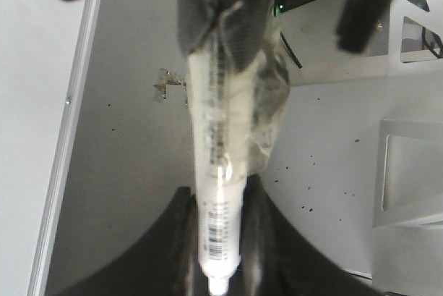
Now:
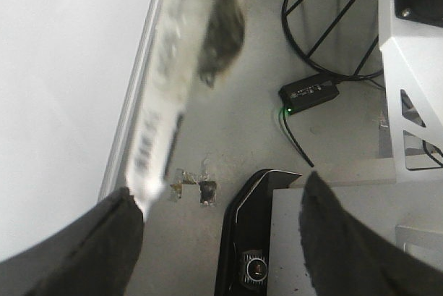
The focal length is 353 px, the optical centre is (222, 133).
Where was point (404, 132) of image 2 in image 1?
[404, 18]
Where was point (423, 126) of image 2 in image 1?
[427, 10]
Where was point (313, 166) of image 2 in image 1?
[301, 67]
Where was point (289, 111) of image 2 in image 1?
[281, 7]
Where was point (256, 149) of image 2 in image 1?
hidden
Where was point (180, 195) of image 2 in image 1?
[164, 95]
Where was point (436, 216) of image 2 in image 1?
[424, 108]
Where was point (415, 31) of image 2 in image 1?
out of view
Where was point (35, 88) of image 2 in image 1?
out of view
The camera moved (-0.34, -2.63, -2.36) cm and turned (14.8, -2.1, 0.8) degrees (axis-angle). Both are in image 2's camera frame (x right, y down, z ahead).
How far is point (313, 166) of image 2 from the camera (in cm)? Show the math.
In image 1: (301, 67)
Lens distortion: small
Without the rotation = (301, 67) rotated by (-14.8, 2.1, -0.8) degrees = (313, 158)
Parallax in y = 158 - 166 = -8 px, too small to triangulate
Depth ≈ 119.4 cm
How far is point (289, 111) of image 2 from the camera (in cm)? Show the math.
In image 1: (281, 7)
Lens distortion: small
Without the rotation = (281, 7) rotated by (-14.8, 2.1, -0.8) degrees = (290, 102)
Parallax in y = 102 - 111 = -9 px, too small to triangulate
Depth ≈ 123.8 cm
